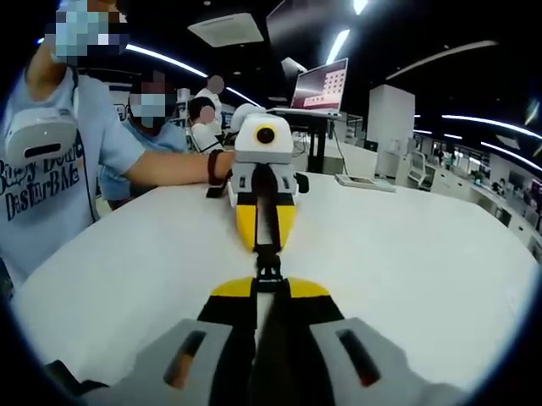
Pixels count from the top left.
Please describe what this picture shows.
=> The picture shows a wide-angle view of an office-like room, with a white and yellow gripper device on a white table, a person in a light blue shirt reaching towards it, and other people and a screen in the background.
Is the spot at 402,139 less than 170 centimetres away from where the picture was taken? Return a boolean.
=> false
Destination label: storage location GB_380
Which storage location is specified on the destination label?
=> GB_380
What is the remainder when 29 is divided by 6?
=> The remainder is 5.
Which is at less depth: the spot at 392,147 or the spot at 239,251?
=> the spot at 239,251
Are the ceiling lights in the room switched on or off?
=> The ceiling lights are switched on.
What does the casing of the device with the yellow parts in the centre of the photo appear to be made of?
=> The casing appears to be made of plastic.
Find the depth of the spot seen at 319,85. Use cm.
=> roughly 58.8 centimetres
